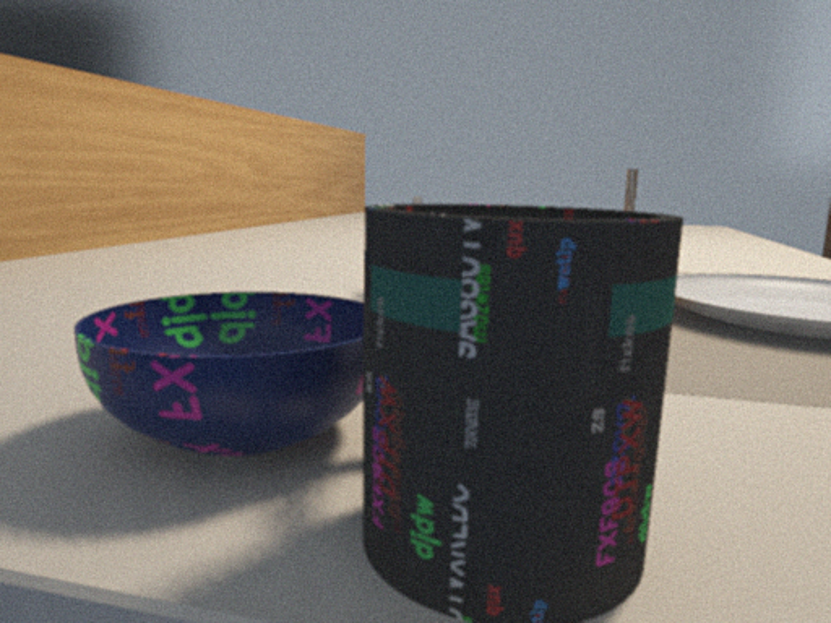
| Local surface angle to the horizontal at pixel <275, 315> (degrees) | 82 |
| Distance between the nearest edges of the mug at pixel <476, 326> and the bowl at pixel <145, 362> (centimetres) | 0.5 |
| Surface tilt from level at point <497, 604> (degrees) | 89 |
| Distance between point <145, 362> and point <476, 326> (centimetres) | 10.1 |
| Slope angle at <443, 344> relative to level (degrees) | 90 |
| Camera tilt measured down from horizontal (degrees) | 12 |
